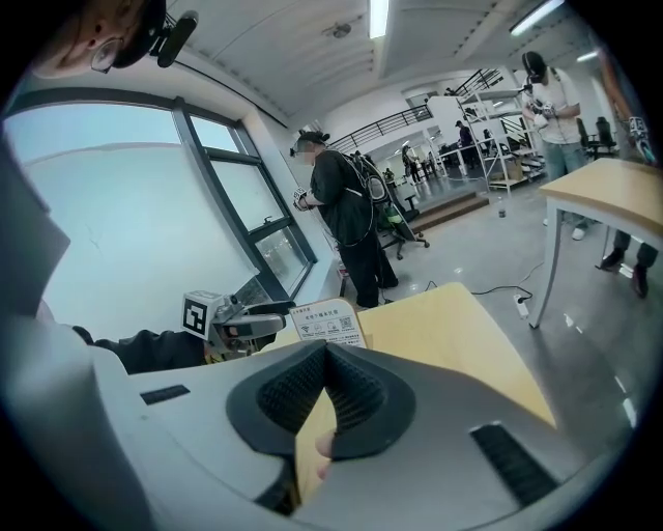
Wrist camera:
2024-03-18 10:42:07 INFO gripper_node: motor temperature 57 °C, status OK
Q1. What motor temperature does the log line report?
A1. 57 °C

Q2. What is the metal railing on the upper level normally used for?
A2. Stopping people from falling

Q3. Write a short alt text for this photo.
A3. A fisheye view past a gripper's jaws shows a bright indoor workspace with tables, large windows and several people standing around.

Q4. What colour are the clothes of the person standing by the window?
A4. The person by the window is wearing black clothes.

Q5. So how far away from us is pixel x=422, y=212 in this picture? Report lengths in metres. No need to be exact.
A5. Maybe 2.3 meters.

